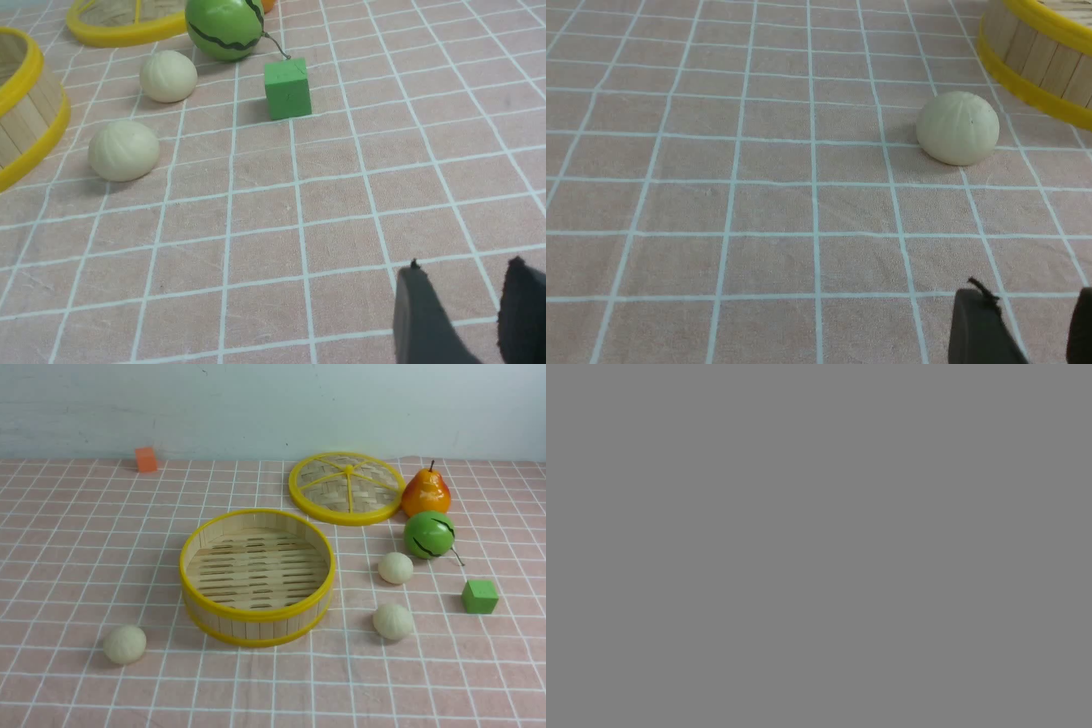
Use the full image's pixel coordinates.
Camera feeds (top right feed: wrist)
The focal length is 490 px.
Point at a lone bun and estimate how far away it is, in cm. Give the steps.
Pixel: (958, 128)
Endpoints: (915, 129), (999, 129)
Size in the image = 999 - 915 = 84 px
Actual size ≈ 5.1 cm
Distance from the camera = focal length * actual size / size in the image = 490 * 5.1 / 84 = 29.8 cm
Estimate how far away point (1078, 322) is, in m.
0.109
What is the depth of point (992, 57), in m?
0.399
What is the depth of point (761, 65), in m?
0.378
